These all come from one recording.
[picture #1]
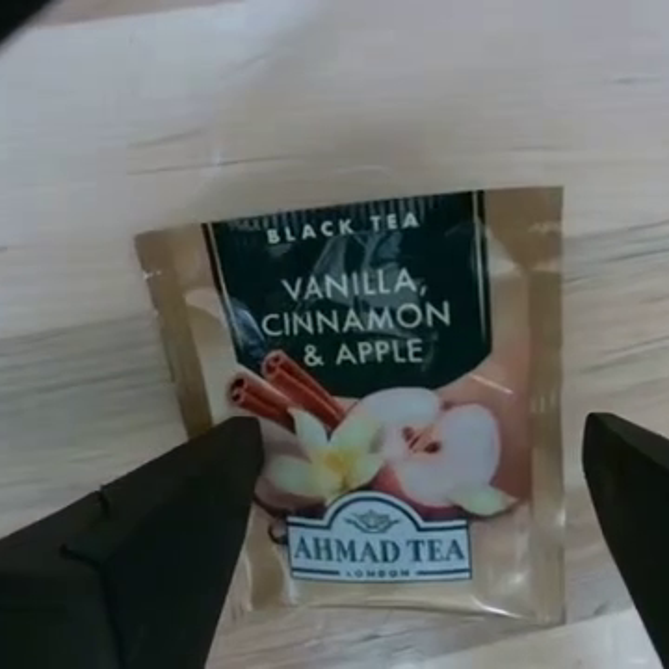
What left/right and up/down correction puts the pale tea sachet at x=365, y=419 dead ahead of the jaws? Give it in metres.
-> 0.011 m to the left / 0.010 m up
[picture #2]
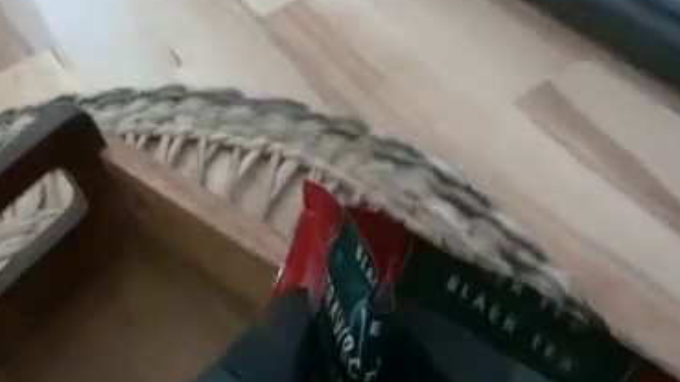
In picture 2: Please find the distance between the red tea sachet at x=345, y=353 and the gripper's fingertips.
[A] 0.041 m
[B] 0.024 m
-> B
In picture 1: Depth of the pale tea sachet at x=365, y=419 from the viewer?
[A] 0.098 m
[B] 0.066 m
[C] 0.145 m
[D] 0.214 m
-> A
